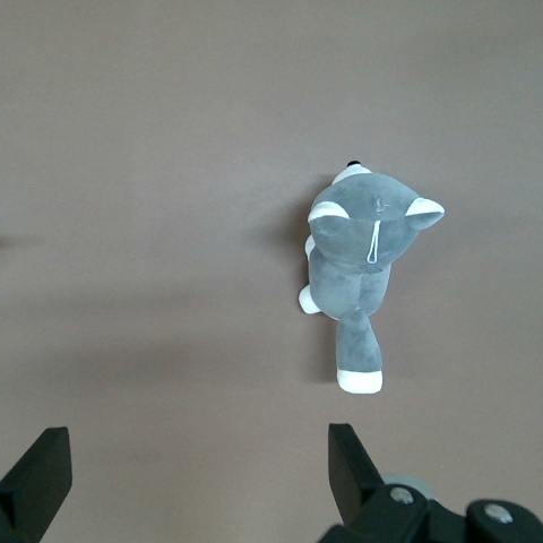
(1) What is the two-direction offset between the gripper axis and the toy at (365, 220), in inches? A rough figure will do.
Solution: 6 inches to the right / 3 inches up
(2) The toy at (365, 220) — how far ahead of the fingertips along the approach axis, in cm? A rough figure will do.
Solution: 30 centimeters
